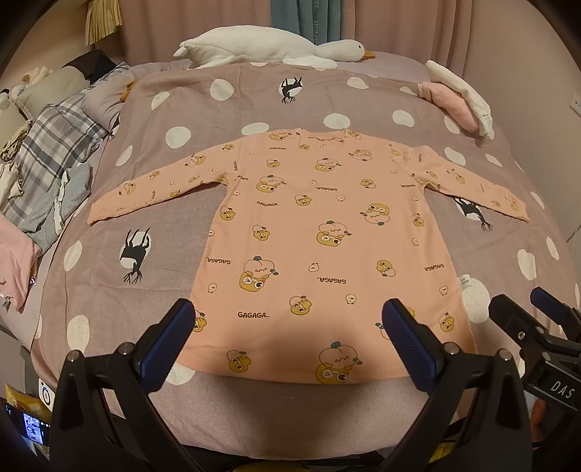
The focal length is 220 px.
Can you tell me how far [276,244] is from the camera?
288 millimetres

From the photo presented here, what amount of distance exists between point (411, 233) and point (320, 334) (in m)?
0.20

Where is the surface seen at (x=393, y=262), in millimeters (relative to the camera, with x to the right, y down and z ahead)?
(132, 32, 268)

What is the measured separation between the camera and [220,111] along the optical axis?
498mm

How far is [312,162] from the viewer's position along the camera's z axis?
1.294 feet

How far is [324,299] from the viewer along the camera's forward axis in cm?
24.1

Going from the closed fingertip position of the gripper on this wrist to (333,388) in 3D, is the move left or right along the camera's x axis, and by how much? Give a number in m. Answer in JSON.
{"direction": "right", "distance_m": 0.043}

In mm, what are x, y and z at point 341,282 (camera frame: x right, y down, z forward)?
(58, 52, 254)

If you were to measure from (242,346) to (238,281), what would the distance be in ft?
0.26

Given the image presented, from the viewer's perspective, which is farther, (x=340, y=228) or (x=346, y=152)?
(x=346, y=152)

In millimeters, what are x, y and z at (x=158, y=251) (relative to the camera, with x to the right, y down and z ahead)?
(-199, 21, 291)

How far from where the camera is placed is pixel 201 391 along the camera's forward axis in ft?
0.59

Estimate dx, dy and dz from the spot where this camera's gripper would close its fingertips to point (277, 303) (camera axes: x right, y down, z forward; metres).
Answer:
(-0.015, 0.038, 0.109)

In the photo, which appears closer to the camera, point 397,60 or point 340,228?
point 340,228

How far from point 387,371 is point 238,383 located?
0.509ft

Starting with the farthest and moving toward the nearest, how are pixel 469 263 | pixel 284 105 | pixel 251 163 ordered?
pixel 284 105 > pixel 251 163 > pixel 469 263

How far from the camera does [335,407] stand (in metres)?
0.17

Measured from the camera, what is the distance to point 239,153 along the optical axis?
41.3 cm

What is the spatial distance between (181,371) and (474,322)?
36.7 centimetres

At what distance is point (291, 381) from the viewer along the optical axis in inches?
7.42

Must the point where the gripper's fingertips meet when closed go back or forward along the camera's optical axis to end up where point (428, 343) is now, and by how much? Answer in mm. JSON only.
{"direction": "back", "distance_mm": 64}

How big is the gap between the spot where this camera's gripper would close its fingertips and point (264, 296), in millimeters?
123

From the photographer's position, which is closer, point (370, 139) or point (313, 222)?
point (313, 222)

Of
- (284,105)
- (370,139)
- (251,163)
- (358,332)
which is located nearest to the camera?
(358,332)

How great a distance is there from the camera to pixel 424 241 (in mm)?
283

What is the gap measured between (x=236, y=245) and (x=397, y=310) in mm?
231

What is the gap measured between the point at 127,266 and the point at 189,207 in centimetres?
14.3
